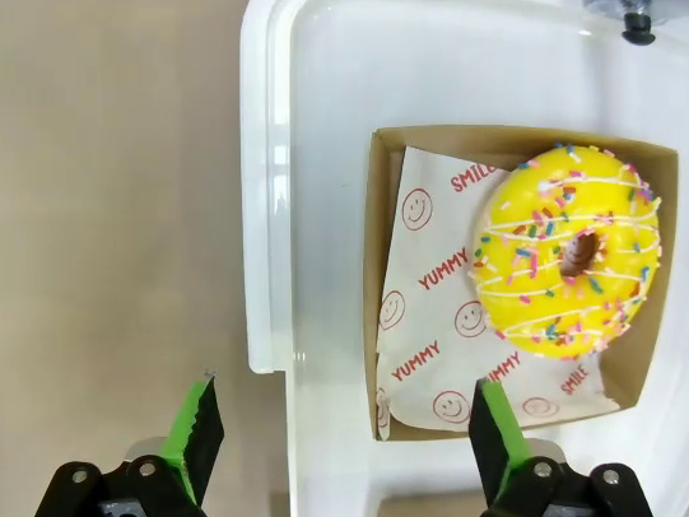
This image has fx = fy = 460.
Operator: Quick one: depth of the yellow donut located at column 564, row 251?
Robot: 172 mm
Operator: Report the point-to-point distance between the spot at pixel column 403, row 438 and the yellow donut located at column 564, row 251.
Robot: 104 mm
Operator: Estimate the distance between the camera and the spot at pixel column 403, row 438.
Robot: 193 mm
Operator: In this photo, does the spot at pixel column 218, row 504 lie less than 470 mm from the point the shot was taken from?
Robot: Yes
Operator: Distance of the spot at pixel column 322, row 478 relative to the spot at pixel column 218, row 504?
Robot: 73 mm
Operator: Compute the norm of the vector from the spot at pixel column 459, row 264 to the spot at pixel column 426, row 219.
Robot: 26 mm
